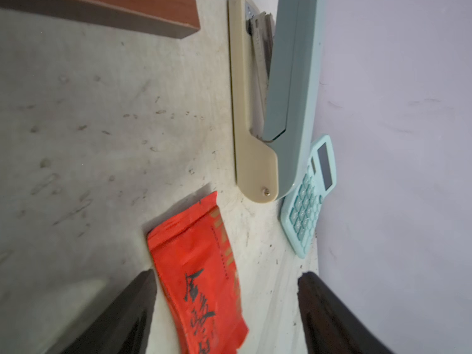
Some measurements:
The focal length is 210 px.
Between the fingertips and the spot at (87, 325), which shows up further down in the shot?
The spot at (87, 325) is further down in the shot.
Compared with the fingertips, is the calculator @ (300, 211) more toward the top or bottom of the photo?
The calculator @ (300, 211) is closer to the top edge than the fingertips.
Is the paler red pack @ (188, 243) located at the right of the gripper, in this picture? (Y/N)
N
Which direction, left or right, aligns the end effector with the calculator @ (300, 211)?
Right, as far as I can tell.
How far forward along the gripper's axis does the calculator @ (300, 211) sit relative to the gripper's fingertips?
Approx. 15.8 cm.
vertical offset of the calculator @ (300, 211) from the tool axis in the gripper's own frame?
Shift 8.7 cm down.
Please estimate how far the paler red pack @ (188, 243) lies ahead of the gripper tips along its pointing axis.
Close to 2.2 cm.
